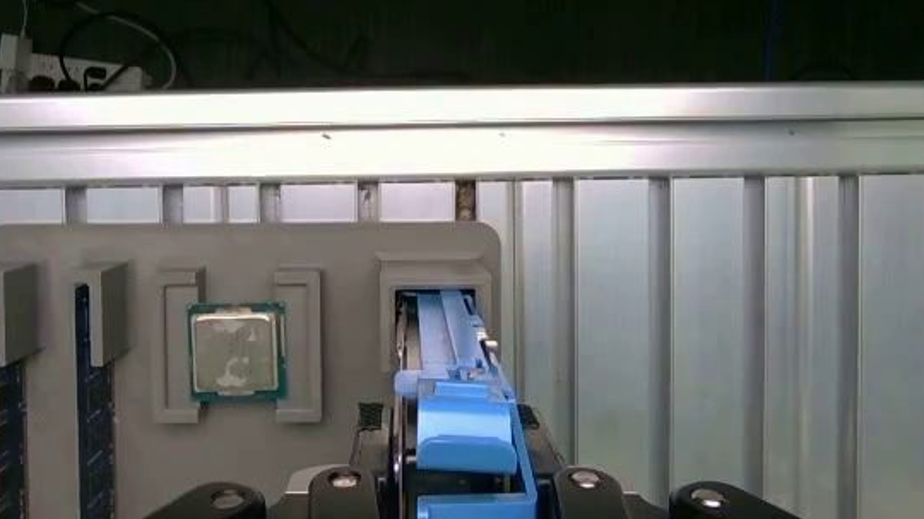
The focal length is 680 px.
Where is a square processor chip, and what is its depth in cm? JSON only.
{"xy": [236, 351], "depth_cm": 26.0}
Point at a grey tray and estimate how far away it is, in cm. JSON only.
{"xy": [332, 249], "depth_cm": 27.2}
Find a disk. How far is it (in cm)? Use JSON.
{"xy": [459, 394], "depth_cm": 13.4}
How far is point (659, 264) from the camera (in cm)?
28.3
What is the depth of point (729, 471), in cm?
28.6
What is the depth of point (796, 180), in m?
0.282
